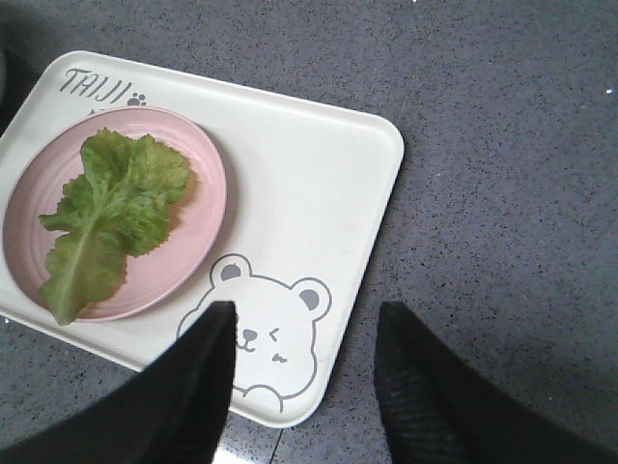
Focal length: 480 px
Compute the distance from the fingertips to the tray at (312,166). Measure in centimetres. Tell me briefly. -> Close to 31.0 cm.
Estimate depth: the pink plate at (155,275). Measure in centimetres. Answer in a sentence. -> The pink plate at (155,275) sits about 40.1 cm away.
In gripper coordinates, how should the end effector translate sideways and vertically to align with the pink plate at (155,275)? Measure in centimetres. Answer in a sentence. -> In the gripper's frame, pointing the fingers straight at the pink plate at (155,275) calls for a shift of 12.5 cm left and 11.8 cm down.
